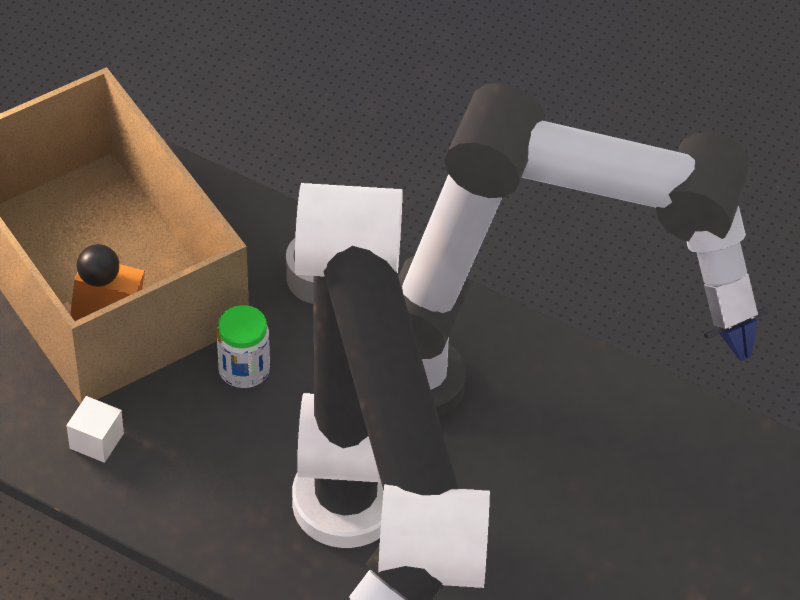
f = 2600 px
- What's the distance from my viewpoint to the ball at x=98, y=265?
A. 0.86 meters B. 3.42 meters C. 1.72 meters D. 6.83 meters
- B. 3.42 meters
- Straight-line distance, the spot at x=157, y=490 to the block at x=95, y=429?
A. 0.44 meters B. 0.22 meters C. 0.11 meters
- C. 0.11 meters
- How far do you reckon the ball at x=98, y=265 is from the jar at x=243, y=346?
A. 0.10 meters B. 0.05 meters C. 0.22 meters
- C. 0.22 meters
